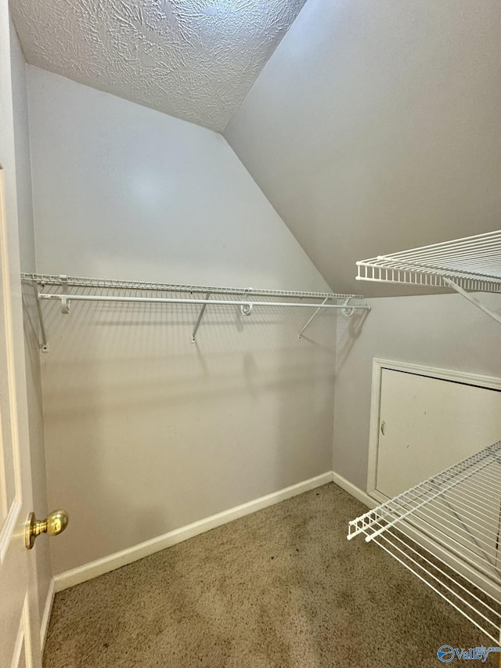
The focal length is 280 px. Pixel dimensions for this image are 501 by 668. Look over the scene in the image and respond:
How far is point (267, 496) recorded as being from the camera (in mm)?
2012

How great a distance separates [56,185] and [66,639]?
1.99 metres

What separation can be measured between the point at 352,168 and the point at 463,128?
0.43 meters

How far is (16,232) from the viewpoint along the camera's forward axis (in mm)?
595

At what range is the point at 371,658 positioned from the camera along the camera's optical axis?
3.72 ft

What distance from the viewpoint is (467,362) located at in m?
1.48

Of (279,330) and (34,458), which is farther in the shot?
(279,330)

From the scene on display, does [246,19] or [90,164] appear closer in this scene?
[246,19]

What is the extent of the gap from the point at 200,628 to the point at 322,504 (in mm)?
1079

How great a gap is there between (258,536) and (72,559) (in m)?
1.02

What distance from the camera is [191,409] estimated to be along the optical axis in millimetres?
1678

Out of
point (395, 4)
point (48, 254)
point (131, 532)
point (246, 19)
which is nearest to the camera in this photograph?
point (395, 4)

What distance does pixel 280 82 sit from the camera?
121 centimetres

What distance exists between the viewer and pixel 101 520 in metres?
1.48

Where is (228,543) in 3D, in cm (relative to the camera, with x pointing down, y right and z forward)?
(127, -14, 170)

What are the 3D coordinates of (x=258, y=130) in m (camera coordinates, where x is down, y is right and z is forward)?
(-1.06, 0.04, 1.46)

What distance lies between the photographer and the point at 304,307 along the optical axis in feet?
6.72

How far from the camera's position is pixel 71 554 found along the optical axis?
143 centimetres

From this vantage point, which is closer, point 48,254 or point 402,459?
point 48,254

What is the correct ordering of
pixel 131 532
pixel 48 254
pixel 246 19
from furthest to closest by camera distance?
1. pixel 131 532
2. pixel 48 254
3. pixel 246 19

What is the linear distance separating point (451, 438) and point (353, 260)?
1164 millimetres

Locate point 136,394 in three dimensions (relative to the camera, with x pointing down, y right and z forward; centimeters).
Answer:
(33, -62, 152)

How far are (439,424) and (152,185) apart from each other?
6.83 ft
